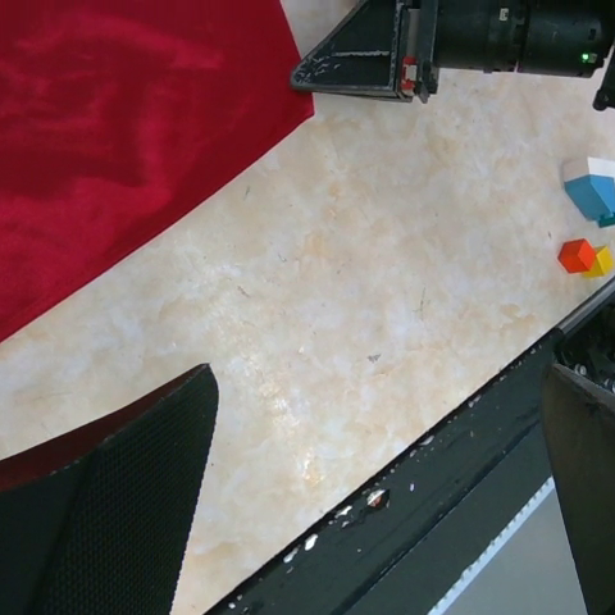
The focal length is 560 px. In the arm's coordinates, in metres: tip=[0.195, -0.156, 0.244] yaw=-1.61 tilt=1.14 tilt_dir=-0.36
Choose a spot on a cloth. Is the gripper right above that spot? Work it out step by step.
Cloth: pixel (42, 122)
Going straight down, the gripper lands at: (160, 392)
Offset right in the image: about -0.077 m
Offset up in the image: about 0.150 m
Image right, in the arm's axes = (cos(yaw), sin(yaw)) = (cos(-1.61), sin(-1.61)) = (-0.039, -0.999)
Image up, in the arm's axes = (-sin(yaw), cos(yaw)) = (0.999, -0.039)
Move = offset right * image right + offset up * image up = -0.077 * (-0.039, -0.999) + 0.150 * (0.999, -0.039) = (0.153, 0.071) m
New position = tip + move = (0.195, -0.156) + (0.153, 0.071) = (0.348, -0.085) m
Distance to move = sqrt(0.153^2 + 0.071^2) = 0.169 m
Lined up (within 0.02 m)? 0.169 >= 0.02, so no
